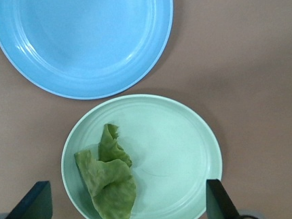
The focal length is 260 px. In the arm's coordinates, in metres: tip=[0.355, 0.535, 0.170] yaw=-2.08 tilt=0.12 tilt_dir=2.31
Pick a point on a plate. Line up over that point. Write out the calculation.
Plate: pixel (179, 156)
Going straight down, the gripper lands at: (141, 106)
Offset right in the picture ≈ 0.047 m
Offset up in the picture ≈ -0.065 m
Picture right, in the arm's axes = (cos(yaw), sin(yaw)) = (cos(-2.08), sin(-2.08)) = (-0.487, -0.873)
Picture up, in the arm's axes = (-sin(yaw), cos(yaw)) = (0.873, -0.487)
Move = offset right × picture right + offset up × picture up = 0.047 × (-0.487, -0.873) + (-0.065) × (0.873, -0.487) = (-0.080, -0.009) m
New position = tip + move = (0.355, 0.535) + (-0.080, -0.009) = (0.275, 0.526) m
Length of the move = √((-0.080)² + (-0.009)²) = 0.081 m
Already lined up (within 0.02 m)? 0.081 ≥ 0.02, so no
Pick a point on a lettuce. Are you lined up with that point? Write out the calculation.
Lettuce: pixel (106, 185)
Going straight down, the gripper lands at: (141, 106)
Offset right in the picture ≈ -0.045 m
Offset up in the picture ≈ -0.092 m
Picture right, in the arm's axes = (cos(yaw), sin(yaw)) = (cos(-2.08), sin(-2.08)) = (-0.487, -0.873)
Picture up, in the arm's axes = (-sin(yaw), cos(yaw)) = (0.873, -0.487)
Move = offset right × picture right + offset up × picture up = -0.045 × (-0.487, -0.873) + (-0.092) × (0.873, -0.487) = (-0.058, 0.084) m
New position = tip + move = (0.355, 0.535) + (-0.058, 0.084) = (0.297, 0.619) m
Length of the move = √((-0.058)² + 0.084²) = 0.102 m
Lined up (within 0.02 m)? 0.102 ≥ 0.02, so no
